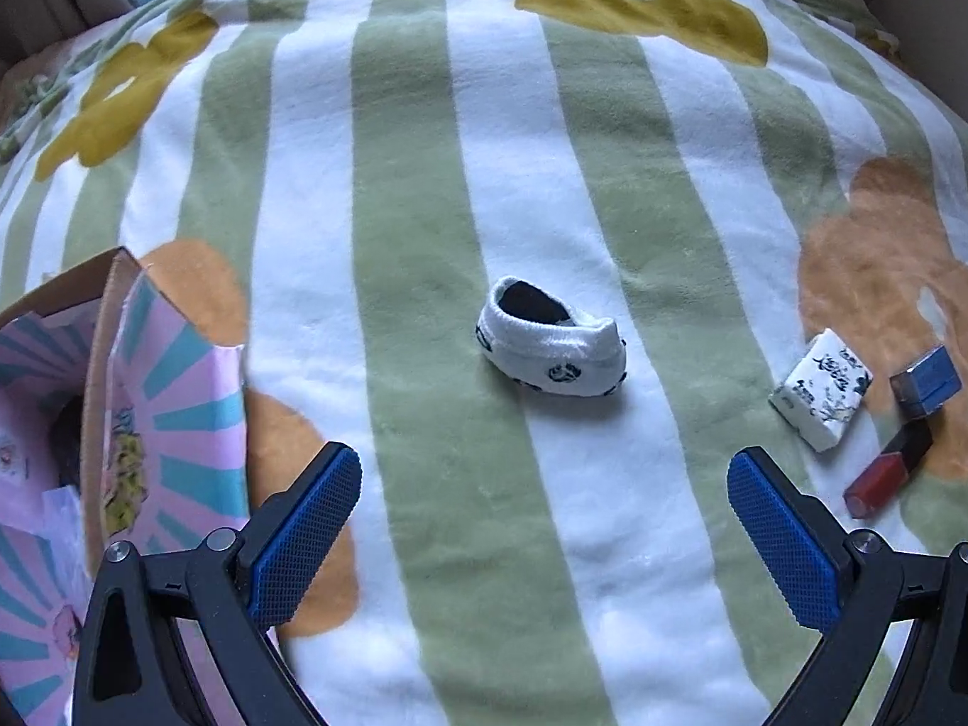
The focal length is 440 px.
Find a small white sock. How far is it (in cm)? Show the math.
Location: (539, 340)
Edges: (480, 314), (624, 376)
Size in pixels = sqrt((624 - 480)**2 + (376 - 314)**2) = 157 px
Physical size ~ 6.8 cm
Distance from the camera = focal length * physical size / size in pixels = 440 * 6.8 / 157 = 19.1 cm
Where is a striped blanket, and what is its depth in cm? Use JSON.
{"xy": [362, 125], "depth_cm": 24.8}
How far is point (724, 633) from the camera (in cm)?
15.8
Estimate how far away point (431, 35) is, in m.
0.253
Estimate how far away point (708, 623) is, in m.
0.161
